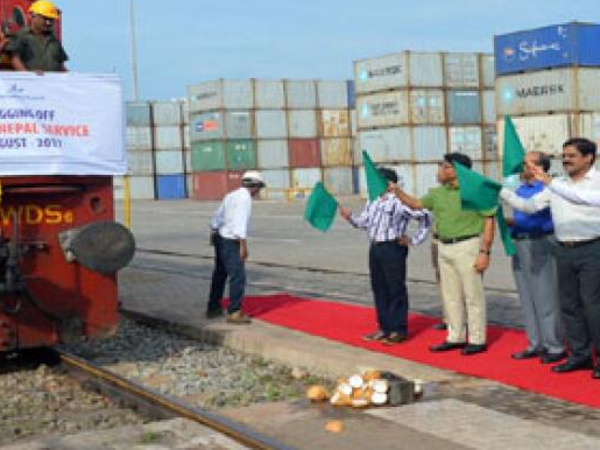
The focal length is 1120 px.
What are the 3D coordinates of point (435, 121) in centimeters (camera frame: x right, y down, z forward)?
(588, -448, 4841)

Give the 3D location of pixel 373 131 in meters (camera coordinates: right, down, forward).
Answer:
(3.27, -4.17, 49.67)

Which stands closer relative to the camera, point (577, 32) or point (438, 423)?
point (438, 423)

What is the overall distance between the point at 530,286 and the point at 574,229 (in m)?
1.06

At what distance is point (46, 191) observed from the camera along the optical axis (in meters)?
9.15

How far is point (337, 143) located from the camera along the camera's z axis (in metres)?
61.6

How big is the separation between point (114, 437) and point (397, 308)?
154 inches

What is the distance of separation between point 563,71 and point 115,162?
32013 millimetres

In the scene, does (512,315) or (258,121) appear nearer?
(512,315)

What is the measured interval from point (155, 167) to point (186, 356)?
58263 millimetres

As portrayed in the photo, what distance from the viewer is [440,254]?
9.95 m

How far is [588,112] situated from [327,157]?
24.2 m

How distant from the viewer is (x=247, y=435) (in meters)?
6.89

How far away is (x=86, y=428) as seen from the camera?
314 inches

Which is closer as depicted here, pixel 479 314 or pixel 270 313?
pixel 479 314

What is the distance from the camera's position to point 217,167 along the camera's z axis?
201ft

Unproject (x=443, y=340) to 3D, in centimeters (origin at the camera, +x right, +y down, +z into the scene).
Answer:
(135, 109, 1050)

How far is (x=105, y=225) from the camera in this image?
909 centimetres

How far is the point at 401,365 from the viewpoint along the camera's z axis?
9455 millimetres

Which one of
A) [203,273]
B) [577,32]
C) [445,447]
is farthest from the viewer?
[577,32]

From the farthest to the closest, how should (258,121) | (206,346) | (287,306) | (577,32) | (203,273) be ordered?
(258,121) > (577,32) > (203,273) > (287,306) > (206,346)

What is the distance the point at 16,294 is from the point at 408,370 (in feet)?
10.6

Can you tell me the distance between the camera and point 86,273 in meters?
9.42
